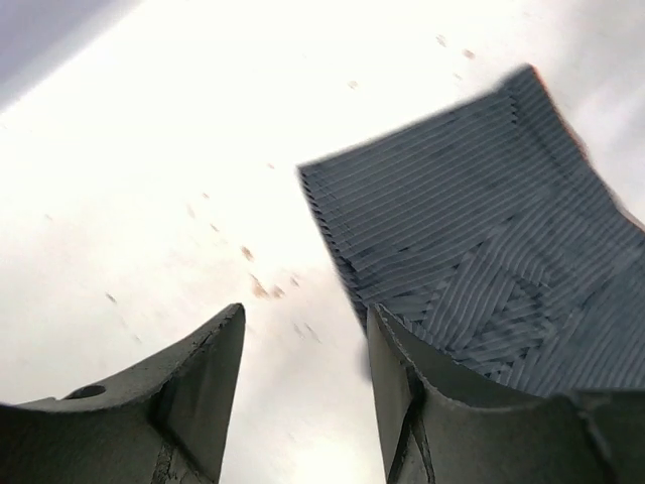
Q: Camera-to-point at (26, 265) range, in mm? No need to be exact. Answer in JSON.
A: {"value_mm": 276}
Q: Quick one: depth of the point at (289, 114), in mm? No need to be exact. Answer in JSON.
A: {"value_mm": 313}
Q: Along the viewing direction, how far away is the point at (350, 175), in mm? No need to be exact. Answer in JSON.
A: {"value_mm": 311}
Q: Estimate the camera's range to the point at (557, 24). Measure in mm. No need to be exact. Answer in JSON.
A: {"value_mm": 350}
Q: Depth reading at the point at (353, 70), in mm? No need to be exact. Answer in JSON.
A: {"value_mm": 324}
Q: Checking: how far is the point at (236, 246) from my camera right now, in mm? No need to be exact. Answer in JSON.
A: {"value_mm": 295}
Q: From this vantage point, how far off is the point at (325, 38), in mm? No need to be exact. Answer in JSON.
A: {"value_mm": 324}
